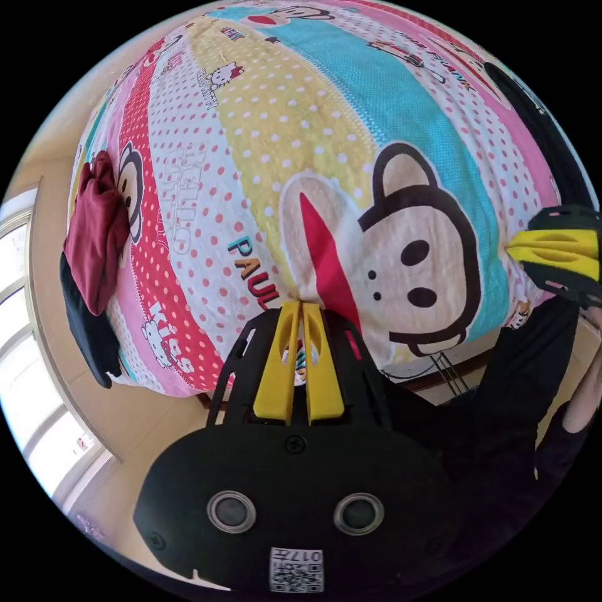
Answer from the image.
Measure the straight-line distance from point (170, 195) to point (223, 229). I need it in cm. Round it. Write numbers in words. nine centimetres
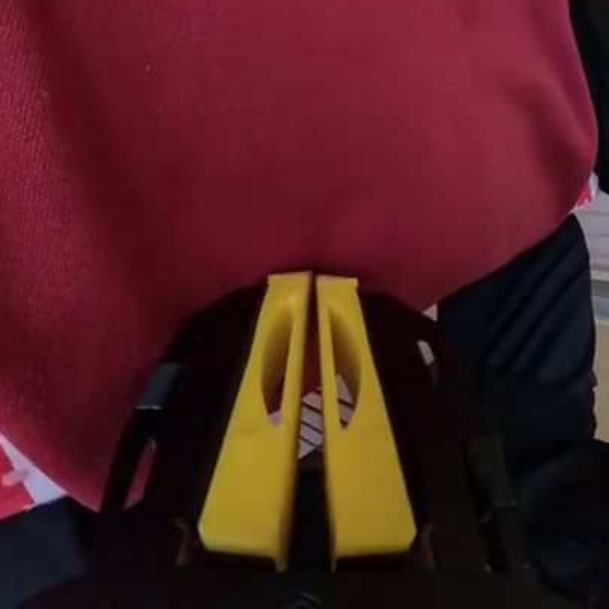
Measure the straight-line distance from point (581, 388) to point (405, 522). I need it in cm. Round it. Write numbers in words. fifty-eight centimetres
